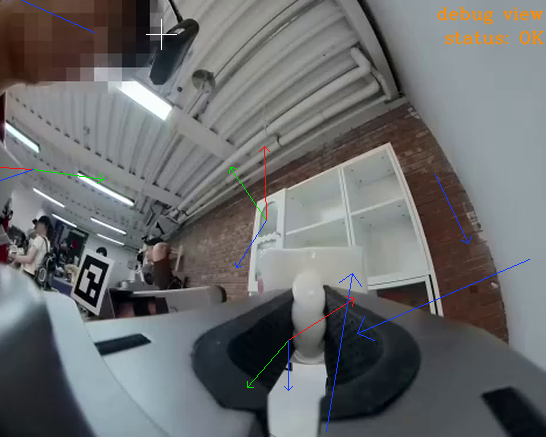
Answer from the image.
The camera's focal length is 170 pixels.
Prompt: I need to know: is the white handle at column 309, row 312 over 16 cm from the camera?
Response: No

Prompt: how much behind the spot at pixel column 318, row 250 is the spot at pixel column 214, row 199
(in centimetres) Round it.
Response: Around 253 cm, I think.

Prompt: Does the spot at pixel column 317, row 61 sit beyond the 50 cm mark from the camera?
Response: Yes

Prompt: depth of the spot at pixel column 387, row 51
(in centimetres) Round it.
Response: 81 cm from the camera.

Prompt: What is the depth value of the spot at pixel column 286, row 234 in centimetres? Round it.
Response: The depth is 106 cm.

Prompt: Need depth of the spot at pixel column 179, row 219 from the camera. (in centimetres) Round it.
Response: I'd say 354 cm.

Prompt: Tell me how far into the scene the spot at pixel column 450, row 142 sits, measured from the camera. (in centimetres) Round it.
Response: The camera is 58 cm from the spot at pixel column 450, row 142.

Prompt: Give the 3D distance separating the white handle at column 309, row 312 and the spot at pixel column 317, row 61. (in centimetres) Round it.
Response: Looks like 179 cm.

